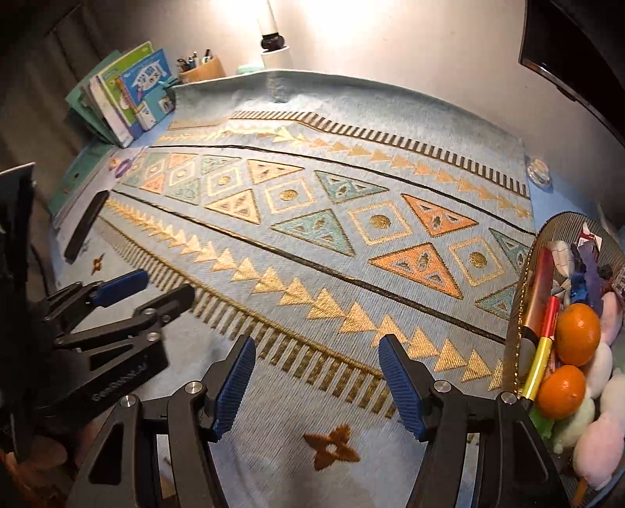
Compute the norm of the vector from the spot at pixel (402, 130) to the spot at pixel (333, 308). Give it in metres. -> 0.277
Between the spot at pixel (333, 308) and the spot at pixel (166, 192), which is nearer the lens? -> spot at pixel (333, 308)
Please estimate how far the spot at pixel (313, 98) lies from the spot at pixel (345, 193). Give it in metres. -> 0.216
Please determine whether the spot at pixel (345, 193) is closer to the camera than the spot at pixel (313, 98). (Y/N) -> Y.
